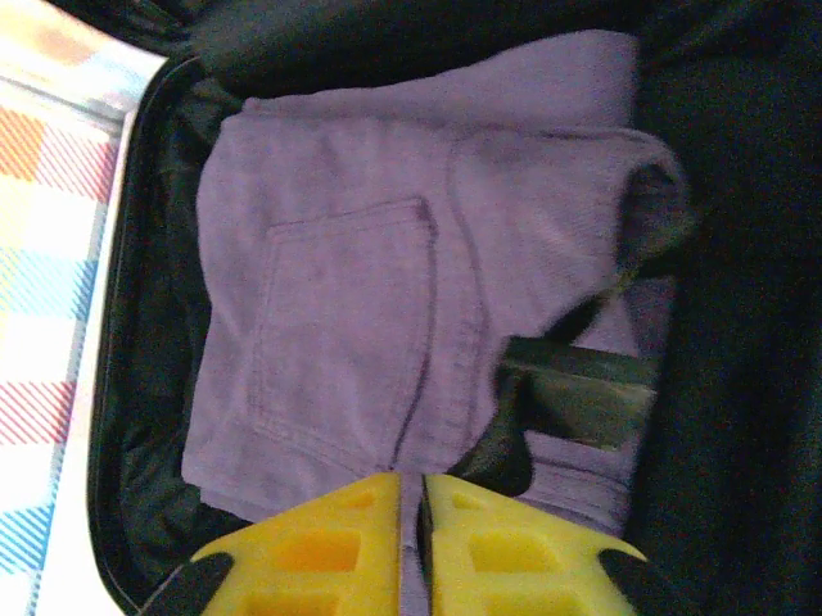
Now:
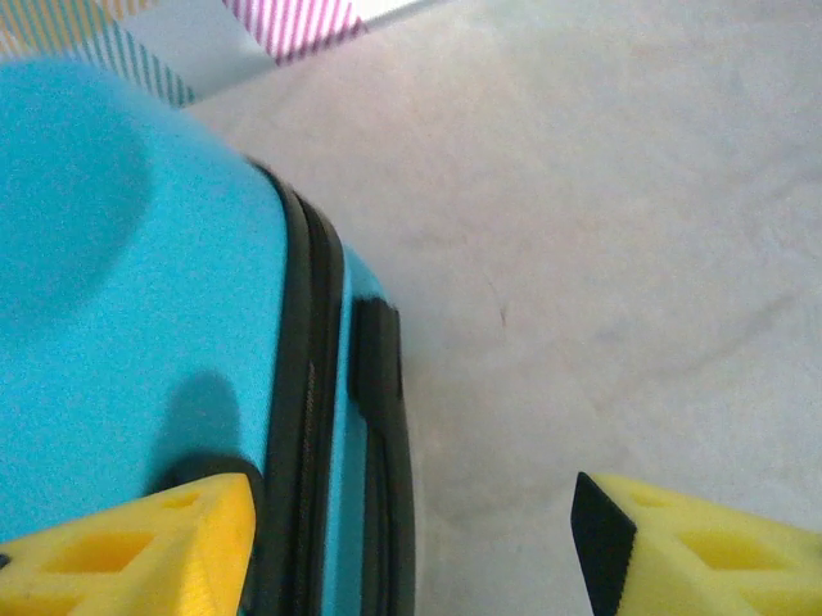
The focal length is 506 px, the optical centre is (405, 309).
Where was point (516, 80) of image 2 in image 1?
out of view
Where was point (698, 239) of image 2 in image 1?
out of view
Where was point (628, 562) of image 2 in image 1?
on the gripper
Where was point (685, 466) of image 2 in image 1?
out of view
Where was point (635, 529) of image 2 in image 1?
on the gripper
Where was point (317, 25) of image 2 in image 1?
out of view
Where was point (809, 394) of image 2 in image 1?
out of view
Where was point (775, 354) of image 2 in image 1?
out of view
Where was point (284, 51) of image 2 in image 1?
out of view
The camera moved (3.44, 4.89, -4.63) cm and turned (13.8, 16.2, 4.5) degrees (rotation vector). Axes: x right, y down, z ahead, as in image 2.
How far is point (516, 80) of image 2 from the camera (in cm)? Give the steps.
Same point in image 1: out of view, so can't triangulate
Depth by eye ~ 30.6 cm
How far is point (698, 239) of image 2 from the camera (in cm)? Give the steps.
Same point in image 1: out of view, so can't triangulate
Depth by eye ~ 23.6 cm
